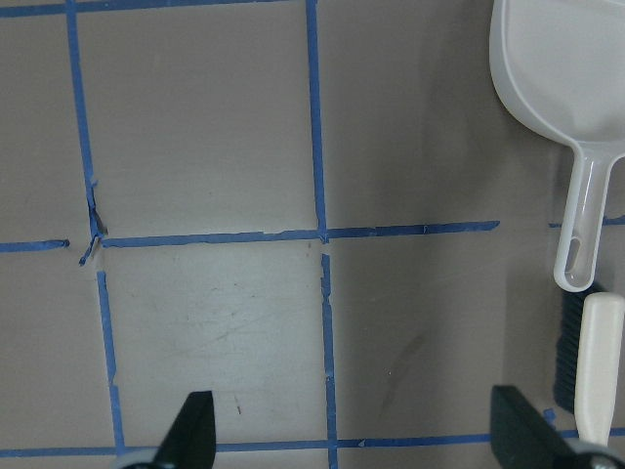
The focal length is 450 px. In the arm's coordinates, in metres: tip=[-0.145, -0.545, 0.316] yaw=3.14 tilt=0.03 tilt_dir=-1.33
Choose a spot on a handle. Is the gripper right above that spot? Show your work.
Handle: pixel (604, 308)
Where the gripper would land: (331, 263)
Gap right in the picture ≈ 0.256 m
Gap up in the picture ≈ -0.041 m
Picture right, in the arm's axes = (cos(yaw), sin(yaw)) = (cos(3.14), sin(3.14)) = (-1.000, 0.002)
Picture up, in the arm's axes = (-sin(yaw), cos(yaw)) = (-0.002, -1.000)
Move = gap right · picture right + gap up · picture up = 0.256 · (-1.000, 0.002) + (-0.041) · (-0.002, -1.000) = (-0.256, 0.042) m
Goal = tip + move = (-0.145, -0.545) + (-0.256, 0.042) = (-0.401, -0.503) m
Length of the move = √((-0.256)² + 0.042²) = 0.259 m
Lined up (within 0.02 m)? 0.259 ≥ 0.02, so no
